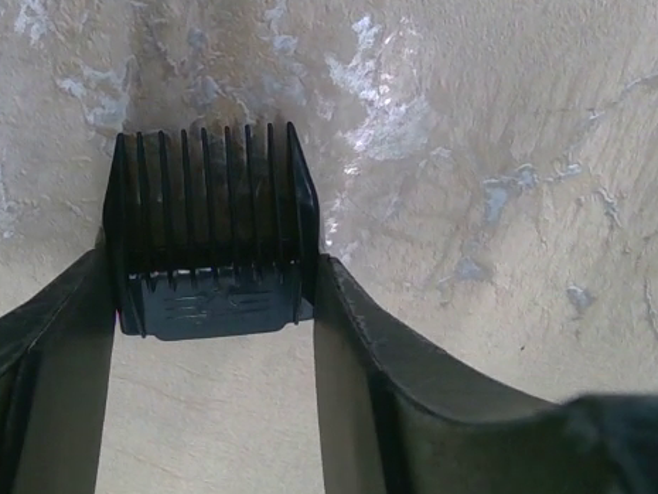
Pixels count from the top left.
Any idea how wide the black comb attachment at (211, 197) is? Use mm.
48 millimeters
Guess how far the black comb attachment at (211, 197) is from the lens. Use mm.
133 millimeters
